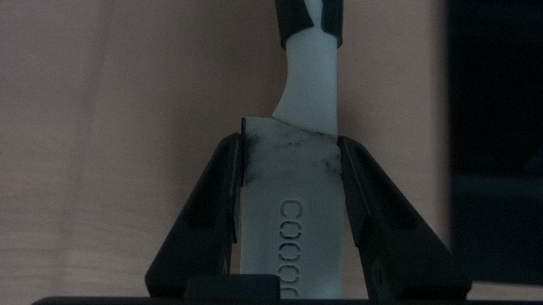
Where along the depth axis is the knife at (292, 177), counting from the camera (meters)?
0.117 m

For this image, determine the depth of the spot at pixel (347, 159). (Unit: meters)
0.113 m

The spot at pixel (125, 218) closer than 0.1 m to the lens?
no

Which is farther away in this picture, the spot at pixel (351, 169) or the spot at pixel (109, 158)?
the spot at pixel (109, 158)

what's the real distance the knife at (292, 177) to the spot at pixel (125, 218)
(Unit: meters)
0.104 m

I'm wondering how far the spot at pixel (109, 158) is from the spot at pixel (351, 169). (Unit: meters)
0.139 m

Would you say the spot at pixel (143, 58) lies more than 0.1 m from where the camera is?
yes

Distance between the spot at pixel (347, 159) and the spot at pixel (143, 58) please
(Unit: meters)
0.143 m

